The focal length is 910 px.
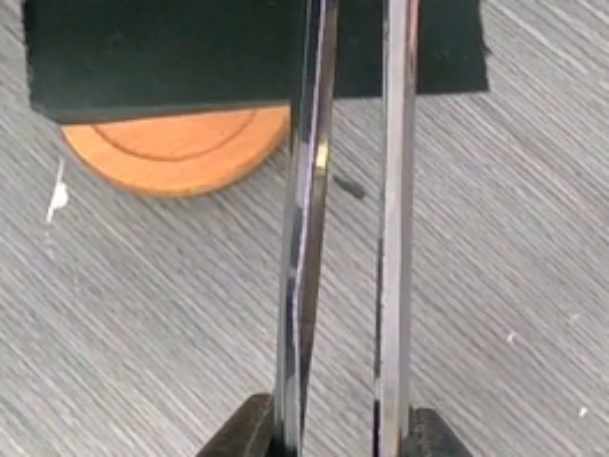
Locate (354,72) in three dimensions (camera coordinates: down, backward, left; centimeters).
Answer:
(-2.5, -15.2, -0.8)

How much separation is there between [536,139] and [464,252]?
48mm

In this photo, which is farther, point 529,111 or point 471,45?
point 529,111

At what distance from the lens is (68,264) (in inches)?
12.71

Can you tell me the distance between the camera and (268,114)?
1.027 feet

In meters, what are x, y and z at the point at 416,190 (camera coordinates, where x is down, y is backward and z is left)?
(-0.013, -0.317, -0.039)

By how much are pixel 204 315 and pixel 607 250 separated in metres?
0.14

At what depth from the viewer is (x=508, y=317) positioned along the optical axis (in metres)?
0.30

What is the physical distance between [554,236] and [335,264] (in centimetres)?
7.6

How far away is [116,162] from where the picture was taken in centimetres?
31.4

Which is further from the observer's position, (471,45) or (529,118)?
(529,118)

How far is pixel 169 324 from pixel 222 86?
0.17 meters

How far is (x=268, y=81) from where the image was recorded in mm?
154

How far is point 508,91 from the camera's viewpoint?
32.2 centimetres

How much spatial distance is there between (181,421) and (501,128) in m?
0.15

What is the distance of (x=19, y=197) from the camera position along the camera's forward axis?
0.33 meters

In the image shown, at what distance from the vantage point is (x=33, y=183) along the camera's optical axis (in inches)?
13.06

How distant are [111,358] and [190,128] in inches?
3.29

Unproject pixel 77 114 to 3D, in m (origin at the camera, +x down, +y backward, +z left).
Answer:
(-0.019, -0.158, 0.038)

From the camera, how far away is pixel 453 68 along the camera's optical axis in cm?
15.3

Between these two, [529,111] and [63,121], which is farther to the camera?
[529,111]
